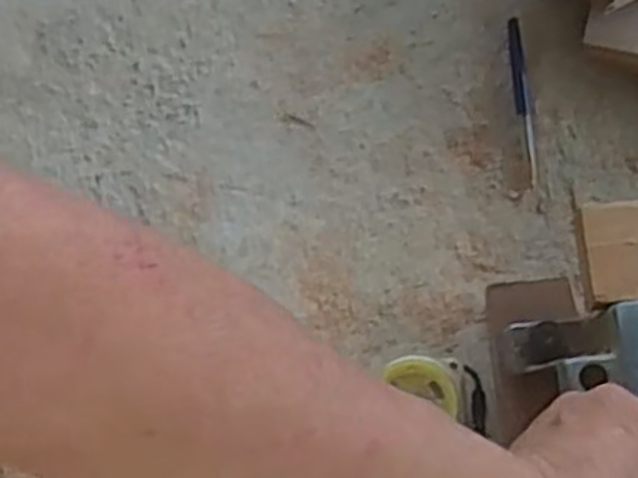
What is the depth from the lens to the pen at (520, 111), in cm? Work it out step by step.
Edges: (511, 18), (533, 186)
Actual span across the view ~ 11.8 cm
Apparent span = sqrt((533 - 511)**2 + (186 - 18)**2) = 169 px
Focal length ~ 920 px
Depth = focal length * actual span / apparent span = 920 * 11.8 / 169 = 64.2 cm
